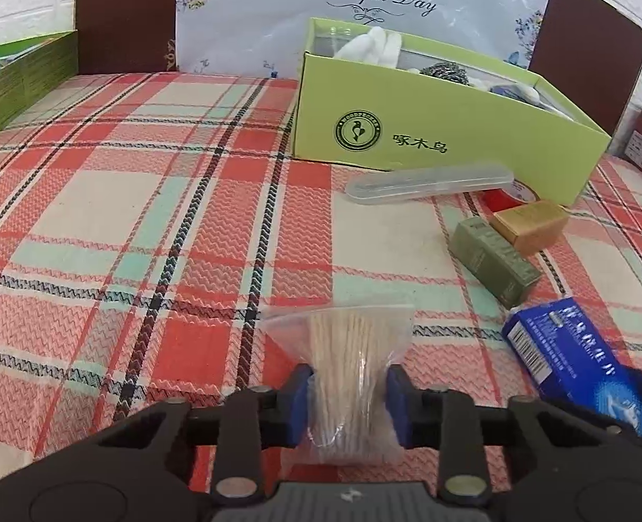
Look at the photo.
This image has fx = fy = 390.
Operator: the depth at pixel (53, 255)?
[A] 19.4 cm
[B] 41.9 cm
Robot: A
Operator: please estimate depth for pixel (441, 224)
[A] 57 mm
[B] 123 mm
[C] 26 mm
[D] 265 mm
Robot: D
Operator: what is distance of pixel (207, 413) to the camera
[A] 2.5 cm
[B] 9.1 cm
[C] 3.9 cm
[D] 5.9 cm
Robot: B
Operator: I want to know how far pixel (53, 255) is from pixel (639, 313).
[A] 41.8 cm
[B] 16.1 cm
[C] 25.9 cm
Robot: A
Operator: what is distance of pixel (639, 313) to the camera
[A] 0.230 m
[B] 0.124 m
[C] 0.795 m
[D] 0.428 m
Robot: A
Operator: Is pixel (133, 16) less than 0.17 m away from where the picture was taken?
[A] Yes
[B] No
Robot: B
